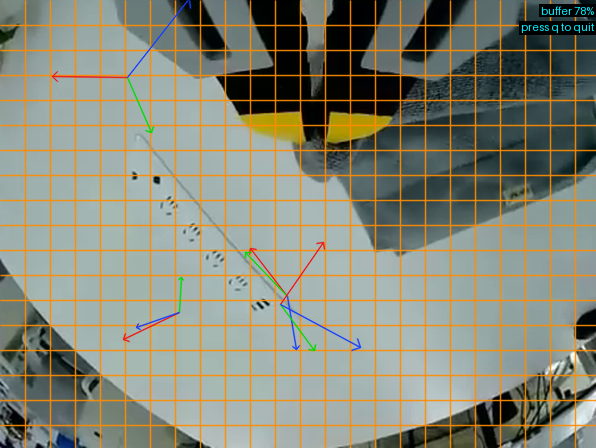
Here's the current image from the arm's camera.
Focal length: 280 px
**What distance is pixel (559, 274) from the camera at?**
Depth: 0.266 meters.

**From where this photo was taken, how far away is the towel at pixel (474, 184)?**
Around 0.240 meters.

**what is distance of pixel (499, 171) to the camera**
It's roughly 0.227 meters from the lens.

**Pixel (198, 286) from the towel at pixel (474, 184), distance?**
~0.350 meters

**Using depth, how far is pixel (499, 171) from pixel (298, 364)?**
0.382 meters or so.

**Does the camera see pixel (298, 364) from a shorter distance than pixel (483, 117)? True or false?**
False.

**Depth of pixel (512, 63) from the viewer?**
It's 0.162 meters away.

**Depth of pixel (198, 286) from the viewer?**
Pixel (198, 286) sits about 0.343 meters away.

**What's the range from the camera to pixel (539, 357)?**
The depth is 0.338 meters.

